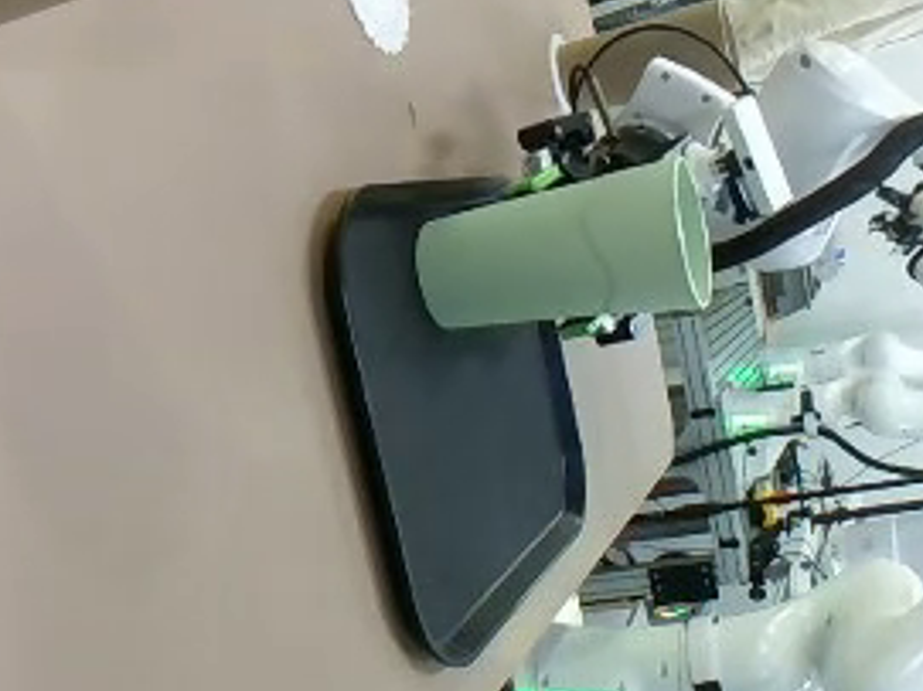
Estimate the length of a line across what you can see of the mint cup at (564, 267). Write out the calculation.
True size ≈ 7.3 cm
Opposite edges: (551, 189), (573, 316)
Size in pixels = √((573 − 551)² + (316 − 189)²) = 129 px
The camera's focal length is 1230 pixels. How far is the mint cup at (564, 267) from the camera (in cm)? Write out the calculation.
Depth = focal length × true size ÷ size in pixels = 1230 × 7.3 ÷ 129 = 69.6 cm
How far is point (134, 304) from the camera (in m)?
0.444
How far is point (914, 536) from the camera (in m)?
2.774
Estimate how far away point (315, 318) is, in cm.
58.1
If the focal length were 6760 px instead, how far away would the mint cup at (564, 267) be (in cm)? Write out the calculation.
Depth = focal length × true size ÷ size in pixels = 6760 × 7.3 ÷ 129 = 382.5 cm
